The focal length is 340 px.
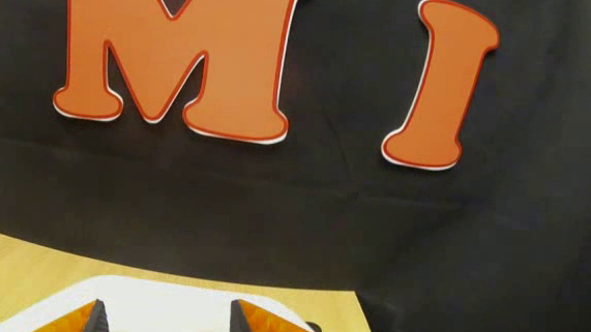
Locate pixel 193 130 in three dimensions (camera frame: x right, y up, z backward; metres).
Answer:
(-0.137, 0.055, -0.431)

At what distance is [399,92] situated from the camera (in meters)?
0.439

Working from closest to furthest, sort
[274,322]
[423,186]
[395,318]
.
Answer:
1. [274,322]
2. [423,186]
3. [395,318]

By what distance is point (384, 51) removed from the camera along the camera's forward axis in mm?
408

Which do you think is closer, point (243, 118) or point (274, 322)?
point (274, 322)

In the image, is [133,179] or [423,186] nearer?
[133,179]

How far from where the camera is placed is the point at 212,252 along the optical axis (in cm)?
55.4

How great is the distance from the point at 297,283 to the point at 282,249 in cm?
11.8

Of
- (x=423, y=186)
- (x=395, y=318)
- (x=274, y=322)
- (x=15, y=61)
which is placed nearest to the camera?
(x=274, y=322)

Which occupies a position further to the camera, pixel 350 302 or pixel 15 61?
pixel 350 302

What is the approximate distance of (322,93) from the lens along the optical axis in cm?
42.8

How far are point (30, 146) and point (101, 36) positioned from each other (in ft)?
0.829

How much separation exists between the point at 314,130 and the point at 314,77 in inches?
3.25

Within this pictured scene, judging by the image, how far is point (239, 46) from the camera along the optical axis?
379 mm

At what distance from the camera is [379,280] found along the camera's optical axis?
64.5cm

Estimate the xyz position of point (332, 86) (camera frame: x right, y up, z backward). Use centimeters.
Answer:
(5.4, 11.5, -42.4)

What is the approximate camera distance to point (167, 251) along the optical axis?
0.545 m

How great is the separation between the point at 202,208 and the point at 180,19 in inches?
12.55

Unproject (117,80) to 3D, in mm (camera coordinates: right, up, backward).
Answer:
(-228, 133, -380)

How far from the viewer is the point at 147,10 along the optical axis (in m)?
0.339

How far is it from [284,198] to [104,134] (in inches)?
11.46

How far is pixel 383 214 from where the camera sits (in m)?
0.545

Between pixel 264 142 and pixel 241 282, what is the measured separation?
13.13 inches
